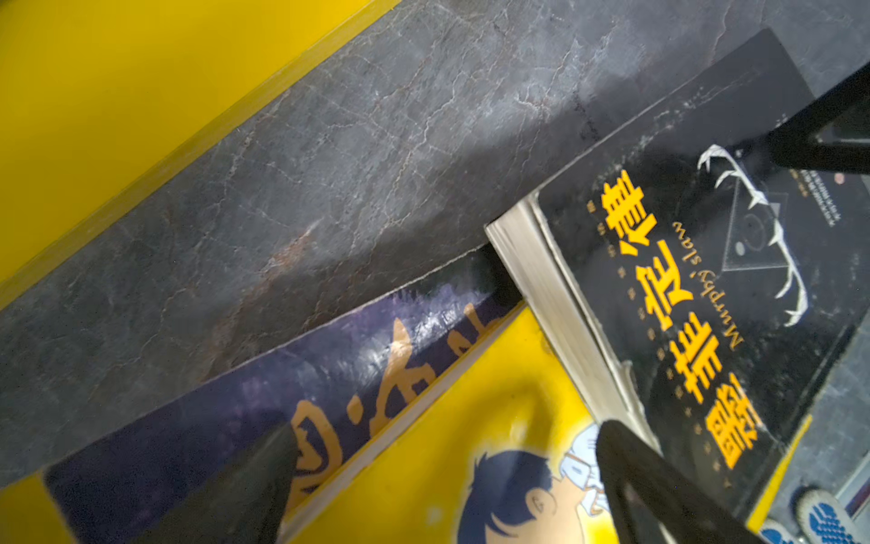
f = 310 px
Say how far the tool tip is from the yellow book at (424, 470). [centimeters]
0.9 cm
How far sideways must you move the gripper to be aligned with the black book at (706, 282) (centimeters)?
11.2 cm right
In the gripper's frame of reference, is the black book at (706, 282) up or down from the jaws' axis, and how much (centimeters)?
2.6 cm up
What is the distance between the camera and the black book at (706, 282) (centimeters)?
12.7 cm
